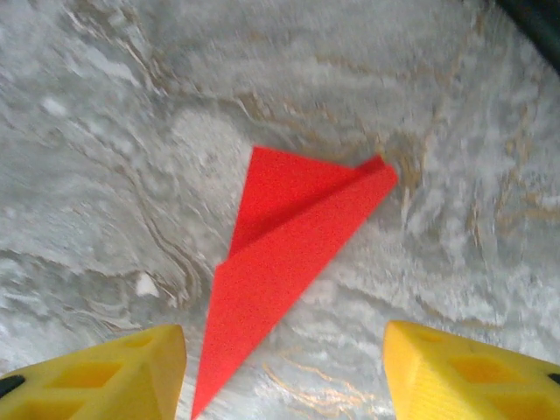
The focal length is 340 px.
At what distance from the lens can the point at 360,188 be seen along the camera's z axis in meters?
0.182

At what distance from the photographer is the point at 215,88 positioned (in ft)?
0.737

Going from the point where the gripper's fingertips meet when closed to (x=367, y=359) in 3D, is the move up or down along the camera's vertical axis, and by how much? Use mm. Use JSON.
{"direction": "down", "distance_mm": 47}

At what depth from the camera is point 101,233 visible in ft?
0.894

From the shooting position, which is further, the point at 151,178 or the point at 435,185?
the point at 151,178

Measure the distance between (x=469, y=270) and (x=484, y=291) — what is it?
0.039ft

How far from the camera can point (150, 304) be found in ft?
0.831

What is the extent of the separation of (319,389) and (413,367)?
0.145 meters

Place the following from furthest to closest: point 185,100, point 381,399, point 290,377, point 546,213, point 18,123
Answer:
point 18,123 → point 185,100 → point 290,377 → point 381,399 → point 546,213

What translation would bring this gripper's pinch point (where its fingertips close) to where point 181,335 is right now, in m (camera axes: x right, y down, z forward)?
(-0.028, -0.001, -0.001)

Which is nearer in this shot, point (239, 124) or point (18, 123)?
point (239, 124)

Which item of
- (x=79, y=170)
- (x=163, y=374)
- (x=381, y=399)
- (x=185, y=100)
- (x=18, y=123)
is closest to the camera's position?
(x=163, y=374)

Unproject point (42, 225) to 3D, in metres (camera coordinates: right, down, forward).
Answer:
(-0.214, 0.013, 0.304)

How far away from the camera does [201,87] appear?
22.9 centimetres

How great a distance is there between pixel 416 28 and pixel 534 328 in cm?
15.7

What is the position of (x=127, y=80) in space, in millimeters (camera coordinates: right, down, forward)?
(-116, -98, 257)

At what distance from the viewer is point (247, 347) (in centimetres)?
21.7

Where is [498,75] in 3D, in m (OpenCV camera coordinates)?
(0.102, -0.064, 0.159)

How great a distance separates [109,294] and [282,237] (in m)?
0.163

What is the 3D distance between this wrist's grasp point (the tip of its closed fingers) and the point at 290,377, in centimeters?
13.3

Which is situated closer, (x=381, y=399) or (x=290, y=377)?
(x=381, y=399)

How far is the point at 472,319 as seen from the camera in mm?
167

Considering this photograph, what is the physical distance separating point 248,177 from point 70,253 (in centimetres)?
18.5

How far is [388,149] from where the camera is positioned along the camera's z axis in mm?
181

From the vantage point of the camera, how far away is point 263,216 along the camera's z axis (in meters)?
0.212

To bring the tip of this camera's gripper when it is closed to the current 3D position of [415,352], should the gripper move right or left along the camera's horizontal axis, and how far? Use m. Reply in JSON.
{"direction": "right", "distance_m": 0.028}

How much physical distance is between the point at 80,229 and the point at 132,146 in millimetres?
89
